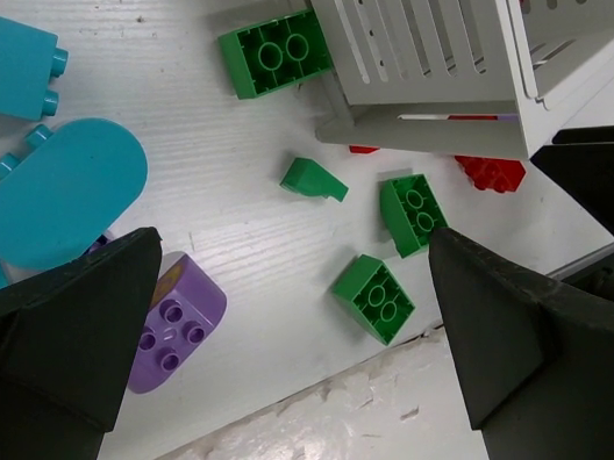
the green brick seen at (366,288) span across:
1.4 inches
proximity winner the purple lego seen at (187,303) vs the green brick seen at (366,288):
the purple lego
